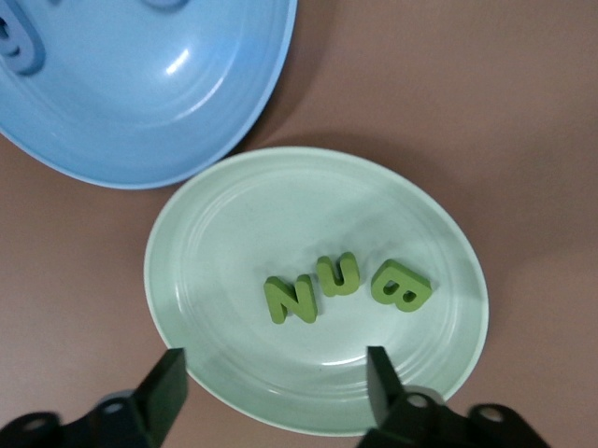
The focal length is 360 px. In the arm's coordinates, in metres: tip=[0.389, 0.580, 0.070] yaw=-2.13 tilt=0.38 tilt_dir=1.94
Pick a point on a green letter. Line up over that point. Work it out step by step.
Green letter: at (283, 298)
Going straight down, the gripper lands at: (305, 284)
Offset right in the image ≈ -0.013 m
Offset up in the image ≈ -0.011 m
Image right, in the arm's axes = (cos(yaw), sin(yaw)) = (cos(-2.13), sin(-2.13)) = (-0.531, -0.848)
Image up, in the arm's axes = (-sin(yaw), cos(yaw)) = (0.848, -0.531)
Move = offset right * image right + offset up * image up = -0.013 * (-0.531, -0.848) + (-0.011) * (0.848, -0.531) = (-0.002, 0.017) m
New position = tip + move = (0.389, 0.580) + (-0.002, 0.017) = (0.387, 0.597) m
Distance to move = sqrt((-0.002)^2 + 0.017^2) = 0.017 m
Already lined up (within 0.02 m)? 0.017 < 0.02, so yes
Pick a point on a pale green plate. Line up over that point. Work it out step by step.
Pale green plate: at (258, 217)
Going straight down, the gripper lands at: (305, 284)
Offset right in the image ≈ -0.029 m
Offset up in the image ≈ 0.039 m
Image right, in the arm's axes = (cos(yaw), sin(yaw)) = (cos(-2.13), sin(-2.13)) = (-0.531, -0.848)
Image up, in the arm's axes = (-sin(yaw), cos(yaw)) = (0.848, -0.531)
Move = offset right * image right + offset up * image up = -0.029 * (-0.531, -0.848) + 0.039 * (0.848, -0.531) = (0.048, 0.004) m
New position = tip + move = (0.389, 0.580) + (0.048, 0.004) = (0.437, 0.584) m
Distance to move = sqrt(0.048^2 + 0.004^2) = 0.048 m
Already lined up (within 0.02 m)? 0.048 >= 0.02, so no
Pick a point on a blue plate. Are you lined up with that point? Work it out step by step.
Blue plate: at (144, 92)
Going straight down, the gripper lands at: (305, 284)
Offset right in the image ≈ -0.090 m
Offset up in the image ≈ 0.109 m
Image right, in the arm's axes = (cos(yaw), sin(yaw)) = (cos(-2.13), sin(-2.13)) = (-0.531, -0.848)
Image up, in the arm's axes = (-sin(yaw), cos(yaw)) = (0.848, -0.531)
Move = offset right * image right + offset up * image up = -0.090 * (-0.531, -0.848) + 0.109 * (0.848, -0.531) = (0.140, 0.018) m
New position = tip + move = (0.389, 0.580) + (0.140, 0.018) = (0.529, 0.598) m
Distance to move = sqrt(0.140^2 + 0.018^2) = 0.141 m
Lined up (within 0.02 m)? 0.141 >= 0.02, so no
